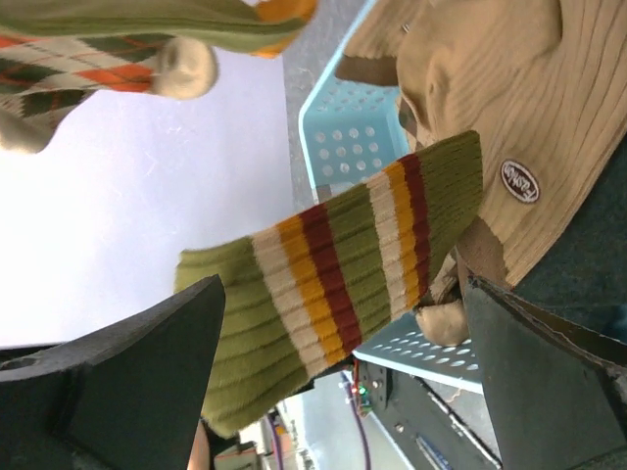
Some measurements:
Q: Camera-to-point 393,115 range?
A: ~14.4 inches.
Q: the depth at point 403,267?
A: ~7.8 inches.
Q: hey which is further back, point 537,440 or point 414,76
A: Point 414,76.
Q: How much distance lies between point 530,442 and point 348,146, point to point?
A: ~11.9 inches.
